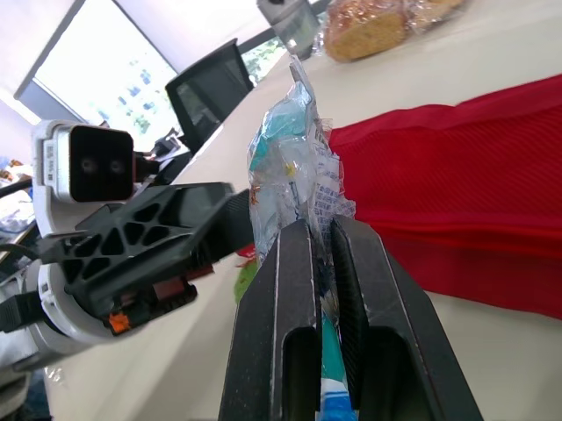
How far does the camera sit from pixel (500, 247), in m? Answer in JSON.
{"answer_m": 0.187}
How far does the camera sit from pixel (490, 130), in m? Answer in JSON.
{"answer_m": 0.242}
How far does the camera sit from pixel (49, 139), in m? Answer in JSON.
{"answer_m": 0.180}
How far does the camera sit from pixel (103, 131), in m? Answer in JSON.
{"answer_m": 0.187}
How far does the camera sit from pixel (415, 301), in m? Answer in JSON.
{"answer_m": 0.064}
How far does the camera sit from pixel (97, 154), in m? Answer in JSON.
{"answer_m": 0.186}
